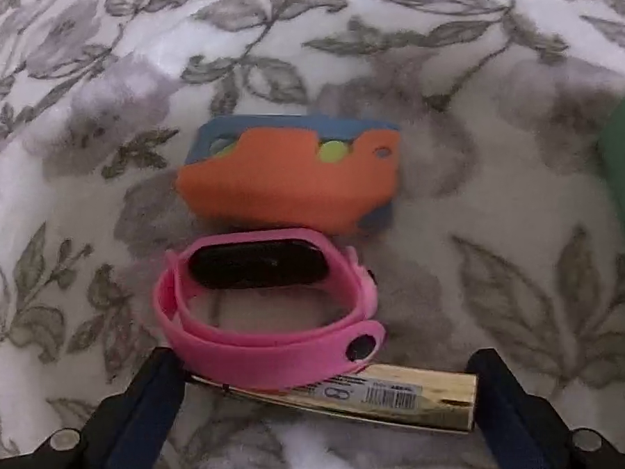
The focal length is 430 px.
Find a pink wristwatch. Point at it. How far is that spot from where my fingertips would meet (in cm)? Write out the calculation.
Where the fingertips would meet: at (320, 351), depth ≈ 13.1 cm
Pink wristwatch: at (294, 256), depth ≈ 12.3 cm
Forward = object depth - fingertip depth = 12.3 - 13.1 = -0.8 cm
Right of the fingertips ≈ -0.8 cm
Down from the fingertips ≈ -3.0 cm
Distance = sqrt(forward^2 + right^2 + down^2) = sqrt((-0.8)^2 + (-0.8)^2 + (-3.0)^2) = 3.2 cm
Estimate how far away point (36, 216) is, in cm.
16.0
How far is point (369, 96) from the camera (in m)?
0.157
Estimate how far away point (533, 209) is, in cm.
13.4
